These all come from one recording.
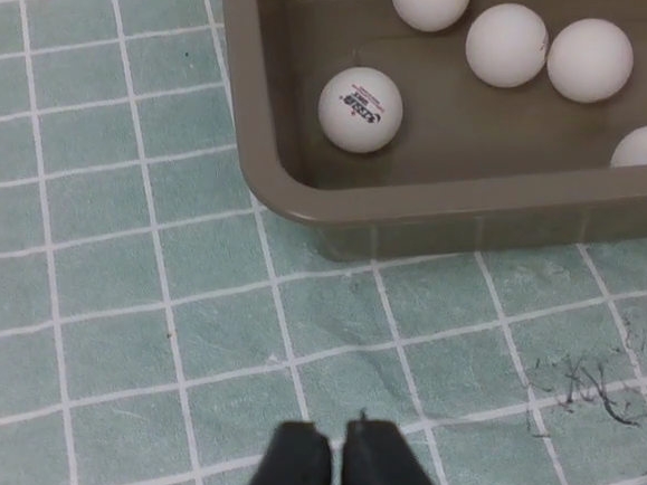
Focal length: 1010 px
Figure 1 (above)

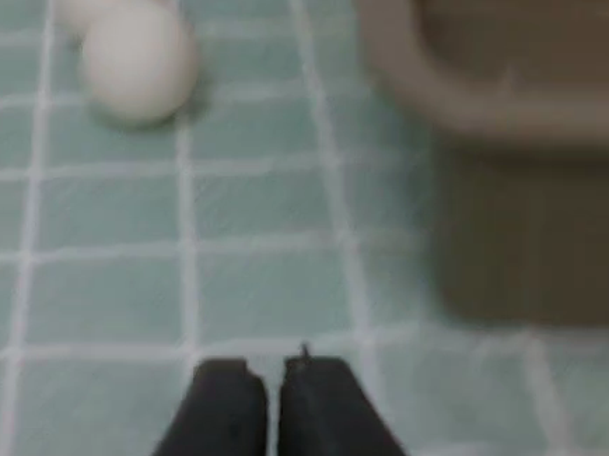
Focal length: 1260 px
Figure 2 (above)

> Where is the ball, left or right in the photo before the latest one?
right
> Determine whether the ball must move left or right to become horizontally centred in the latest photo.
right
